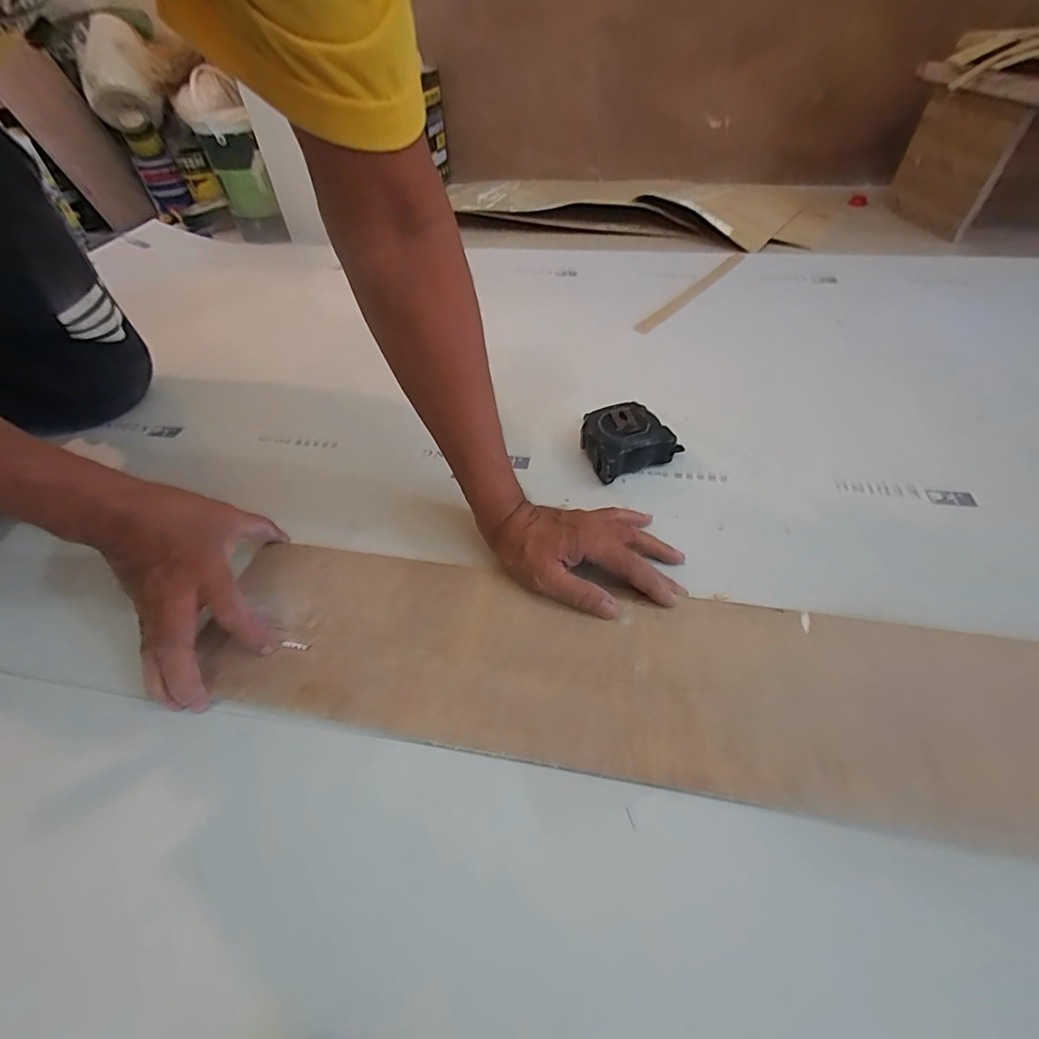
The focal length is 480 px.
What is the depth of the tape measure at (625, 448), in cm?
50.4
